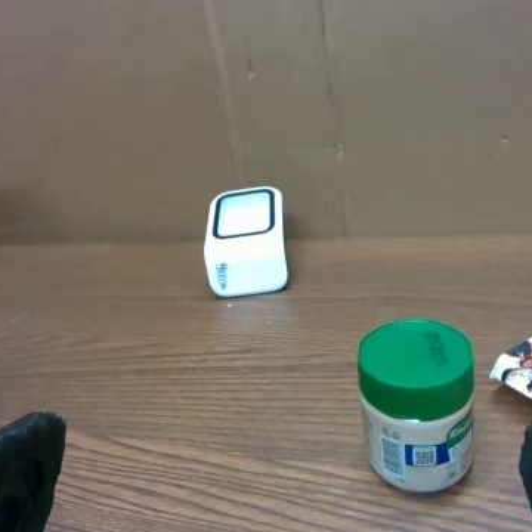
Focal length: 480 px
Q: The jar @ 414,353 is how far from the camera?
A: Approximately 27.4 cm.
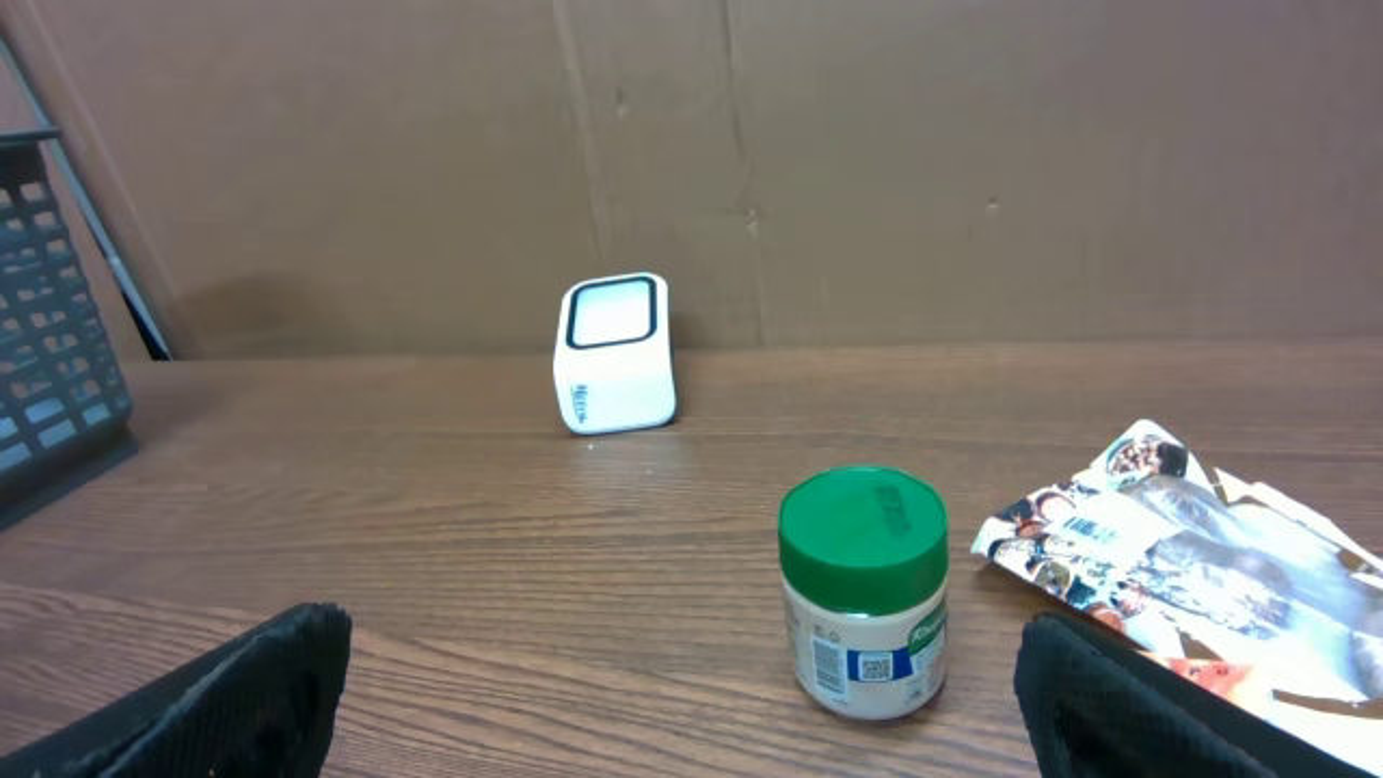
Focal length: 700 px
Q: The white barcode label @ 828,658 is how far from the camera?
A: Approximately 27.3 cm.
